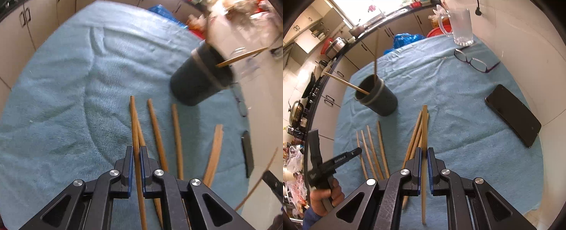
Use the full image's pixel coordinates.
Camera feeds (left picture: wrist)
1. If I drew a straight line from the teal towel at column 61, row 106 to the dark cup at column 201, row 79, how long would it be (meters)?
Close to 0.196 meters.
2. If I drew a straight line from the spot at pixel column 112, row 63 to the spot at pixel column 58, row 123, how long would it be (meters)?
Close to 0.127 meters.
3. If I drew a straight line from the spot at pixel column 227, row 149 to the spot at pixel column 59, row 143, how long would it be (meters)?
Close to 0.336 meters.
